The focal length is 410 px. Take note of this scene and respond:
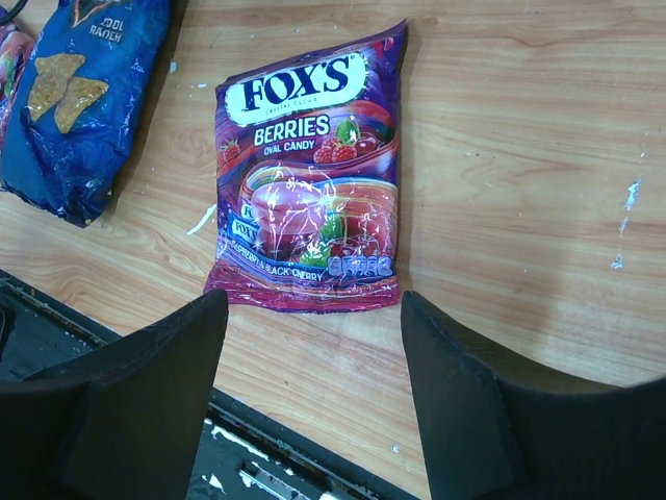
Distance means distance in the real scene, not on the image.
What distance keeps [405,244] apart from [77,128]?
297mm

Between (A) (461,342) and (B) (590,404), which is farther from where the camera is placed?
(A) (461,342)

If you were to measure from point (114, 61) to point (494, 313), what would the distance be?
0.33 metres

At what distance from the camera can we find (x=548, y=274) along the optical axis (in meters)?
0.20

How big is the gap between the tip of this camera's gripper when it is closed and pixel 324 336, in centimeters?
10.6

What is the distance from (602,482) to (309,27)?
0.29m

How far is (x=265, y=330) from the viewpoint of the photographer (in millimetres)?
268

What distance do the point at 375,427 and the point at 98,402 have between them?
0.19m

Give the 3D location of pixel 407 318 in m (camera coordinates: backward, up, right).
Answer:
(-0.139, -0.024, 0.027)

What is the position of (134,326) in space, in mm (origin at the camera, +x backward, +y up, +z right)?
(-325, -64, -158)

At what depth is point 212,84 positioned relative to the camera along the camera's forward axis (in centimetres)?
30.9

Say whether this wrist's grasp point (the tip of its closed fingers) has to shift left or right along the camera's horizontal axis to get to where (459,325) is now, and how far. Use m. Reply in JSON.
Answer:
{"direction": "right", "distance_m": 0.041}

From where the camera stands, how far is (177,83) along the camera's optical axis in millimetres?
327

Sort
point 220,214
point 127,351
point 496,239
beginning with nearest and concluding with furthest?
point 127,351 < point 496,239 < point 220,214

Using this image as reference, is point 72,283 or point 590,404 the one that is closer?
point 590,404

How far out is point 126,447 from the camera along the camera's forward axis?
0.08 meters

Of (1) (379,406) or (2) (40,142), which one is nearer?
(1) (379,406)

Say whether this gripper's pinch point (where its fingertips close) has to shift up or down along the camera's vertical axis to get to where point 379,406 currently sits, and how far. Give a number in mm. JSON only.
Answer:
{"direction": "down", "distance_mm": 71}

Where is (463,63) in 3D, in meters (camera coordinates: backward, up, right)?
(-0.225, 0.103, 0.075)

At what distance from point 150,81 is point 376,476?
344 mm

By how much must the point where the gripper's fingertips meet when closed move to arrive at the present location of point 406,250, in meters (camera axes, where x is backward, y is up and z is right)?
(-0.082, 0.018, 0.050)

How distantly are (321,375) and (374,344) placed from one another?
1.59 inches

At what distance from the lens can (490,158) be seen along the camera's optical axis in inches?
8.43

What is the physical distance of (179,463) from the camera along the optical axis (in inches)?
4.02

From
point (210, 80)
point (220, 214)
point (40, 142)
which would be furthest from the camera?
point (40, 142)

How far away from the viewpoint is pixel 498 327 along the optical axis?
0.673ft

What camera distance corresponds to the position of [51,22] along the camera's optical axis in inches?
14.52
